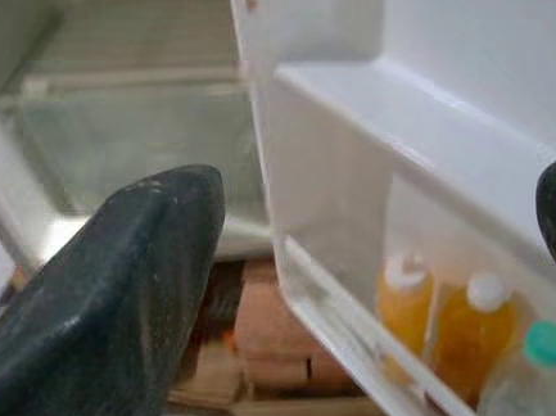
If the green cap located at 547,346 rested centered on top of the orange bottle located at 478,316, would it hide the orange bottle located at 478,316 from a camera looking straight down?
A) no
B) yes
A

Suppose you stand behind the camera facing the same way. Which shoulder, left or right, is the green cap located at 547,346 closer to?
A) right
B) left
A

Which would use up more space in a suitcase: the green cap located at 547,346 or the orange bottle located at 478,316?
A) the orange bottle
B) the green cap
A

